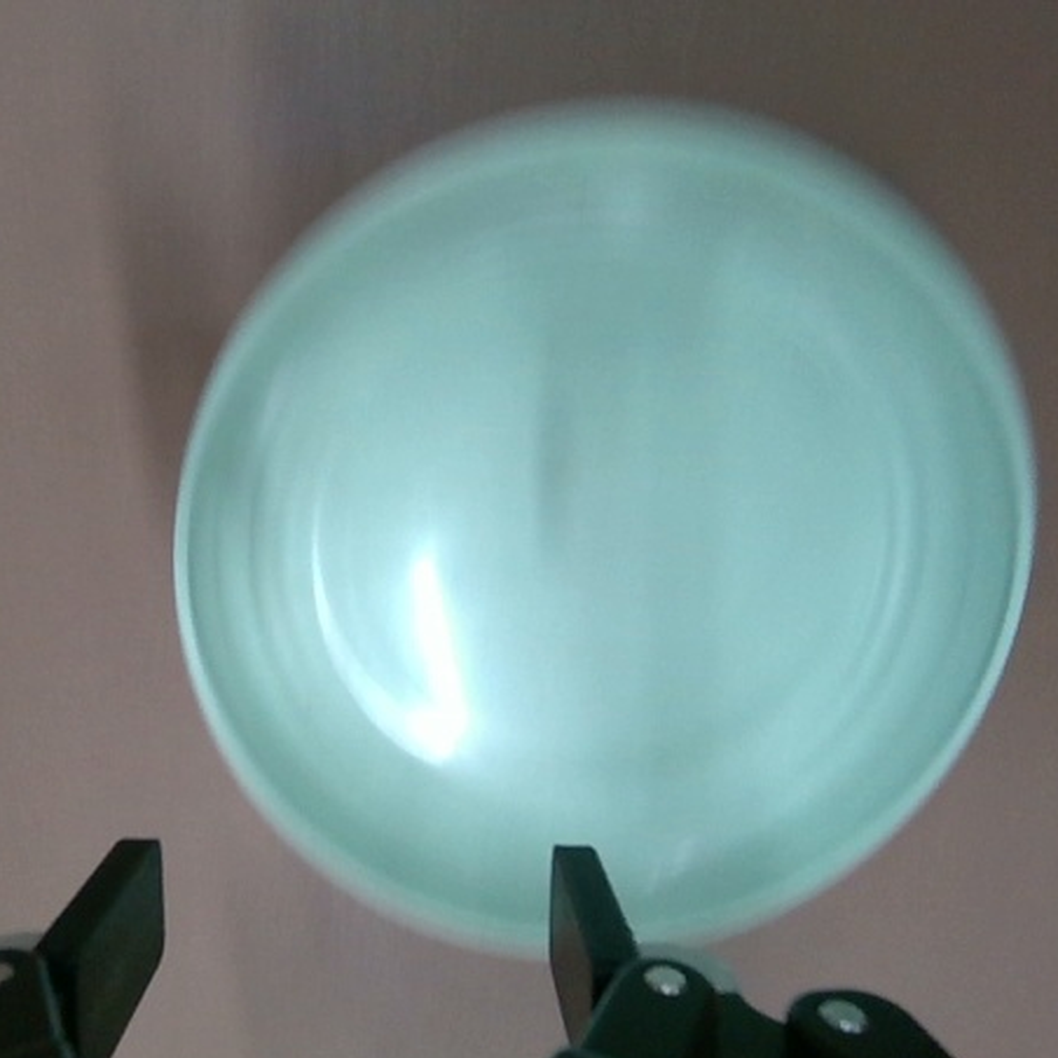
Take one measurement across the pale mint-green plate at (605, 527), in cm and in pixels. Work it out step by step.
Physical span ≈ 19.9 cm
Opposite edges: (173, 567), (1036, 492)
Apparent span = √((1036 − 173)² + (567 − 492)²) = 866 px
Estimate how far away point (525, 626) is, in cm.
24.2
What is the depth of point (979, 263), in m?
0.22
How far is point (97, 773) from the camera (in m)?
0.26
